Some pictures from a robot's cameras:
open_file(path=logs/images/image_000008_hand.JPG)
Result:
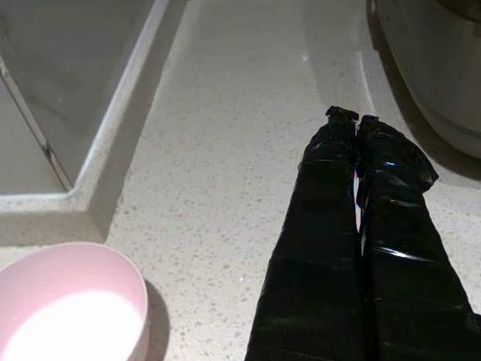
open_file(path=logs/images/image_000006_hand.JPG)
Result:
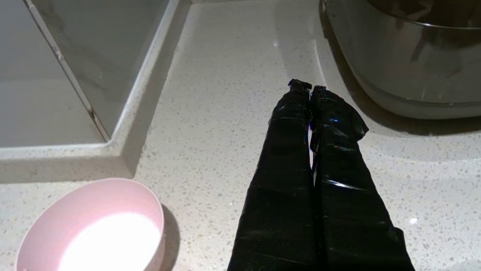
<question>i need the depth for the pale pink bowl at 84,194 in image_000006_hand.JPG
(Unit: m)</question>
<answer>0.345 m.</answer>
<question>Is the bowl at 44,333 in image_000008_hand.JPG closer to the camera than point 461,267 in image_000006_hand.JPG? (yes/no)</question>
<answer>No.</answer>
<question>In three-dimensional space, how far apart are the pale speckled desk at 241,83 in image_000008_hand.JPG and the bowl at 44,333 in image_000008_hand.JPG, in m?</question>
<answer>0.288 m.</answer>
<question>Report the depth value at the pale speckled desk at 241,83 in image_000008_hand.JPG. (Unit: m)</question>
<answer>0.515 m.</answer>
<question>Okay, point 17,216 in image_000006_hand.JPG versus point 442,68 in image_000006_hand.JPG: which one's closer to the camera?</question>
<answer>Point 442,68 in image_000006_hand.JPG.</answer>
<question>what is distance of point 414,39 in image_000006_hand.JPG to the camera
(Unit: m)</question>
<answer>0.306 m.</answer>
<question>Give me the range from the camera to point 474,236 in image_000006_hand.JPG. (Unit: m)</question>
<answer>0.305 m.</answer>
